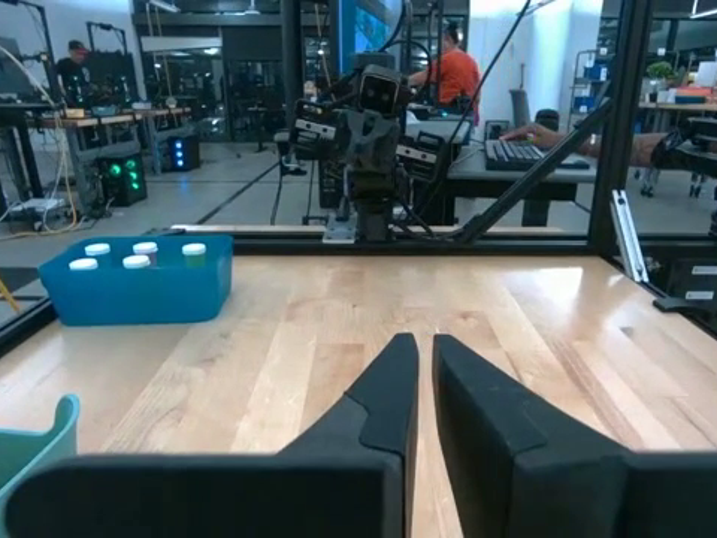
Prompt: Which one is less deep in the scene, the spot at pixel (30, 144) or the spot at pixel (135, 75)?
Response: the spot at pixel (30, 144)

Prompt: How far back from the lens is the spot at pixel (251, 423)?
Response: ~1.2ft

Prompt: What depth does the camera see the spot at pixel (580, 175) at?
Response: ~3.2ft

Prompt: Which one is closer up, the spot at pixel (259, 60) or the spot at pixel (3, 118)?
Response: the spot at pixel (3, 118)

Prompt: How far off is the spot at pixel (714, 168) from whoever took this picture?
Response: ~2.4ft

